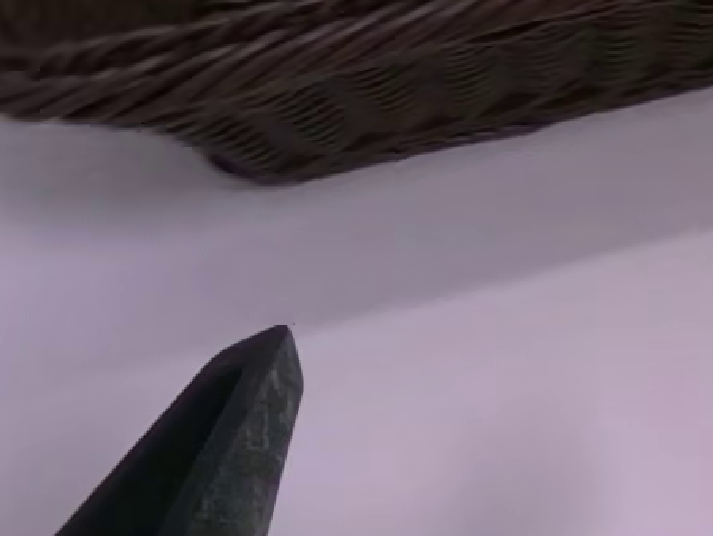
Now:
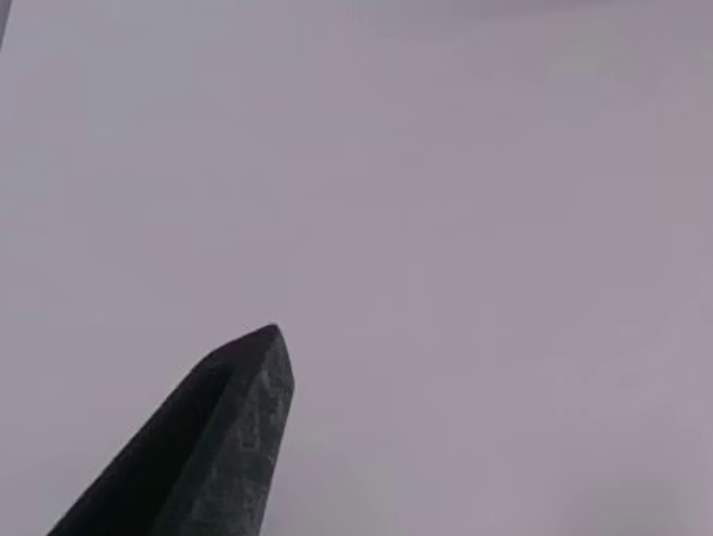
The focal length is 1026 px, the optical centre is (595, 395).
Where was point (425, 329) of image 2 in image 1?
out of view
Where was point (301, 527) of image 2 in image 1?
out of view
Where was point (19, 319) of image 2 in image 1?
out of view
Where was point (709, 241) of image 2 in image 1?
out of view
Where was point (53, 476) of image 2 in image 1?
out of view
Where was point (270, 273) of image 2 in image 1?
out of view
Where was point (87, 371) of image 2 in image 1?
out of view
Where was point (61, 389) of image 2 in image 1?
out of view
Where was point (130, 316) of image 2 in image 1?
out of view
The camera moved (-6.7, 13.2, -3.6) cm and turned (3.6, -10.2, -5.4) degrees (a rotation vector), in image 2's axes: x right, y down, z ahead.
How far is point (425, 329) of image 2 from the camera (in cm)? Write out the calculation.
Same point in image 1: out of view, so can't triangulate
Depth ~ 30.6 cm
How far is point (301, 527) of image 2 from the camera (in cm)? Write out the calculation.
Same point in image 1: out of view, so can't triangulate
Depth ~ 28.5 cm
